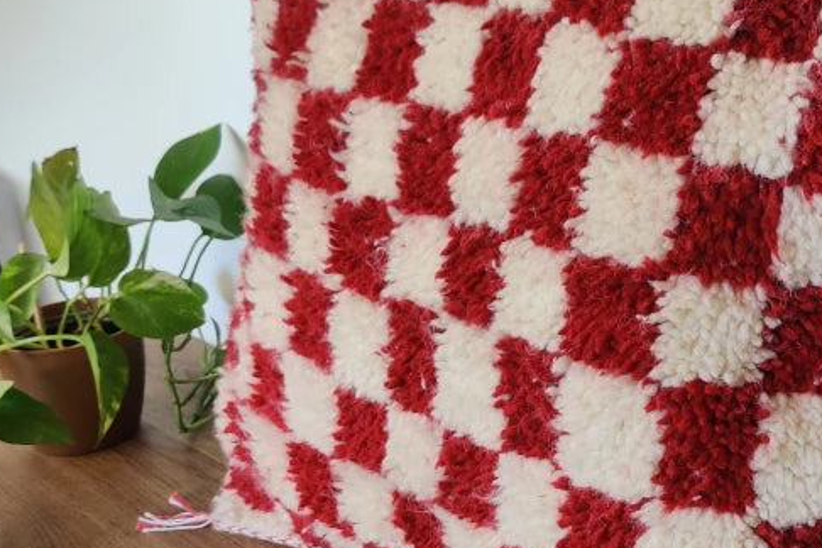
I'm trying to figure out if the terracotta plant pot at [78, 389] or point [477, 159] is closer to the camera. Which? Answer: point [477, 159]
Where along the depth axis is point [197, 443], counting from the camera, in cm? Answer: 116.1
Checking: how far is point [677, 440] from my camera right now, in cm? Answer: 81.3
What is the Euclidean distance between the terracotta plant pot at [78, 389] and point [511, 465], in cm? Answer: 38.2
